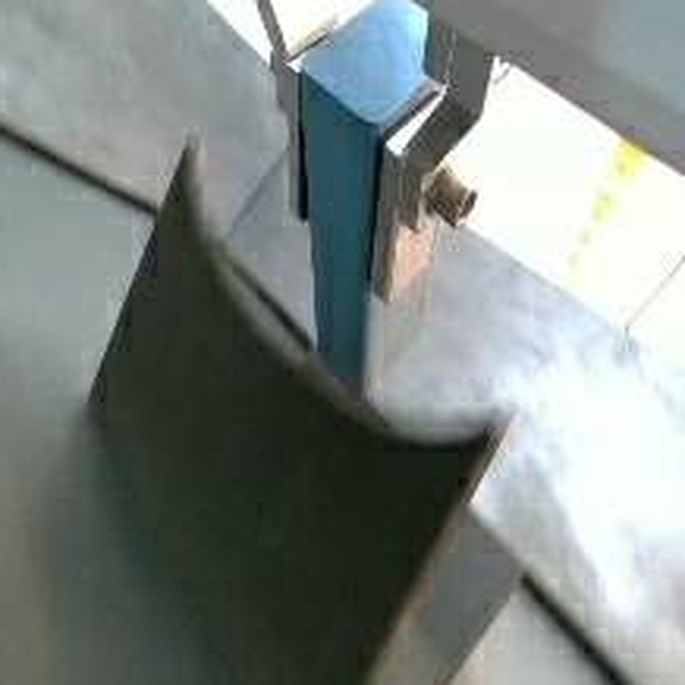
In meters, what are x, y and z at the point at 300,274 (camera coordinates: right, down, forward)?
(-0.039, -0.047, 0.452)

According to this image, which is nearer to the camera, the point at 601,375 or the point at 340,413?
the point at 340,413

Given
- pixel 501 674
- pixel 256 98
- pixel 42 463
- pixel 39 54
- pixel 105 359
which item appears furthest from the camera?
pixel 256 98

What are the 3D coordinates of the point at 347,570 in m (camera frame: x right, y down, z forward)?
(0.001, 0.036, 0.104)

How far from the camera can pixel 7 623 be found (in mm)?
94

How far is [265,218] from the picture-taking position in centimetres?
50.7

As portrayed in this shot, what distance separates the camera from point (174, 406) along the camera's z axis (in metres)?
0.143

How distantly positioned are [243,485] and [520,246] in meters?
0.492

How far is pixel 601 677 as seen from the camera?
26.4cm

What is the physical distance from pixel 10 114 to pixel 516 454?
39.2 cm

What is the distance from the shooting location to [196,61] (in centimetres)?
48.4

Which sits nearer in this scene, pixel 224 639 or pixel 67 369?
pixel 224 639

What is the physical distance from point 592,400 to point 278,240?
29.4cm

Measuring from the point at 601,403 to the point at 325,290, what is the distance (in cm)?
27.0

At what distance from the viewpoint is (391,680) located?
0.142 meters

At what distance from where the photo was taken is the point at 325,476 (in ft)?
0.360

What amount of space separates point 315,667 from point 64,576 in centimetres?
5.9

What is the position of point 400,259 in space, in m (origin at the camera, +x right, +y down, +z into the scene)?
(0.017, -0.019, 0.147)

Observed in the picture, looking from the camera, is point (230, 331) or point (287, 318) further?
point (287, 318)

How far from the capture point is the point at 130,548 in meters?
0.129

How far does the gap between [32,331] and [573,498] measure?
1.003 feet

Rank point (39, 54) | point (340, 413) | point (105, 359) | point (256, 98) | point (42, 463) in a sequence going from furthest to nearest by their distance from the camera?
1. point (256, 98)
2. point (39, 54)
3. point (105, 359)
4. point (42, 463)
5. point (340, 413)

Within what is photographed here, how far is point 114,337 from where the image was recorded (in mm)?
165
